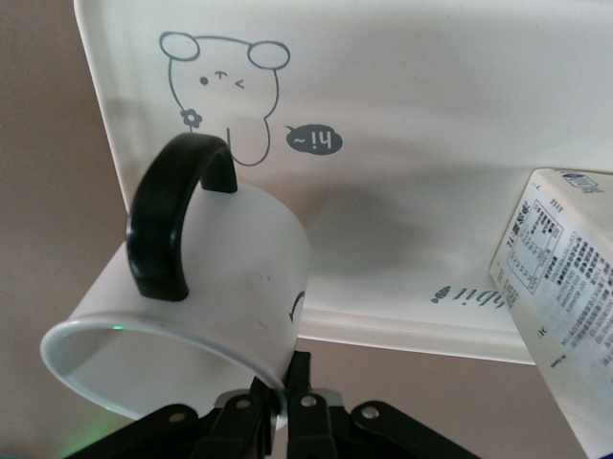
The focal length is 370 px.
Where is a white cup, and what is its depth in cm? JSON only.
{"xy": [207, 319], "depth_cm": 12.1}
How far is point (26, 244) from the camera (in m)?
0.253
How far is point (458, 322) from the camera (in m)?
0.255
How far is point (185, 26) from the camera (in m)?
0.164
